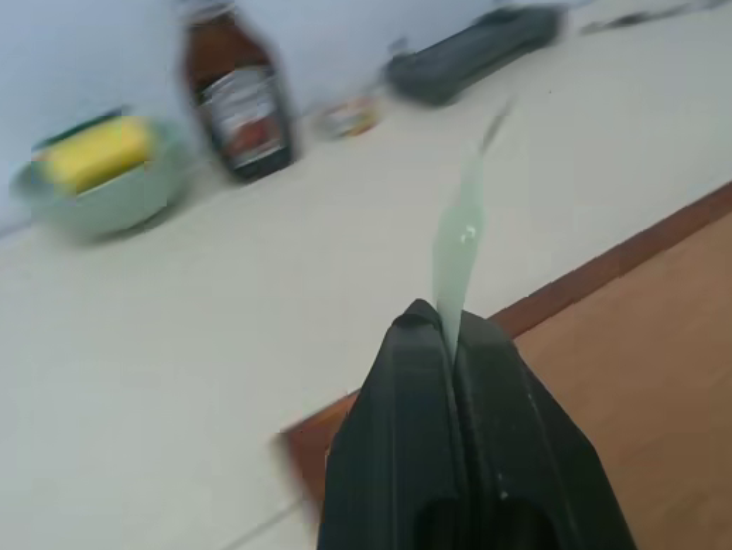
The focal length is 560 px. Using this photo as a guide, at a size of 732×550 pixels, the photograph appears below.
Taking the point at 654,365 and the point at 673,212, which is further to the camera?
the point at 673,212

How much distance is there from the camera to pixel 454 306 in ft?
0.293

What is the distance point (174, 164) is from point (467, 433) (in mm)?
473

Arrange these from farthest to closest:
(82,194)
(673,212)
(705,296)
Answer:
(82,194)
(673,212)
(705,296)

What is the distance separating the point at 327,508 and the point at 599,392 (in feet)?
0.649

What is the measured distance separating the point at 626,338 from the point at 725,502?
0.082 meters

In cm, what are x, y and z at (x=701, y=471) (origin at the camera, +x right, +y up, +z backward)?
(12.1, -7.1, -19.2)

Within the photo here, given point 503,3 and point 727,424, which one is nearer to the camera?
point 727,424

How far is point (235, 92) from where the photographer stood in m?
0.485

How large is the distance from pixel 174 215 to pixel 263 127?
0.113 meters

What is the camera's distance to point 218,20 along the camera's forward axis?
18.19 inches

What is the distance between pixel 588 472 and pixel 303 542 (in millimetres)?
178

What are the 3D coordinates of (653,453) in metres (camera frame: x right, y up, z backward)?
(0.108, -0.067, -0.202)

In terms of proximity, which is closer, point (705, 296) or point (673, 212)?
point (705, 296)

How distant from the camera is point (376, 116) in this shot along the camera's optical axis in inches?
21.76

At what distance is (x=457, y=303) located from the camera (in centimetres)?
8.9

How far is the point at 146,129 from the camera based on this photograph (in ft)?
1.530

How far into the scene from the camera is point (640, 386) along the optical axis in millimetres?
226

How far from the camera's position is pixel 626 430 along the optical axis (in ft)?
0.696

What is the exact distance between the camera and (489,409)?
0.220ft

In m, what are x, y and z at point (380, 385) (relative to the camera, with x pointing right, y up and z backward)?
(0.002, -0.014, -0.072)

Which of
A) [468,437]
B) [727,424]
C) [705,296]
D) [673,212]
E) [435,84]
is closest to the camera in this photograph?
[468,437]

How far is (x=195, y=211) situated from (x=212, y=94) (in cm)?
10.4
